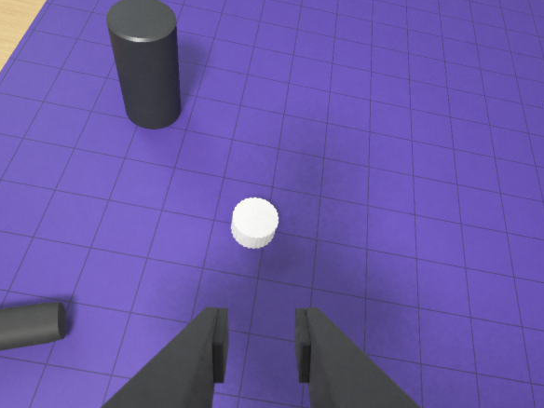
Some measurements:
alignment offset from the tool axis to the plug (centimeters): left: 9, then down: 3
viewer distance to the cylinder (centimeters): 19
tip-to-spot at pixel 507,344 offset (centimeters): right: 12, then down: 6, then forward: 8
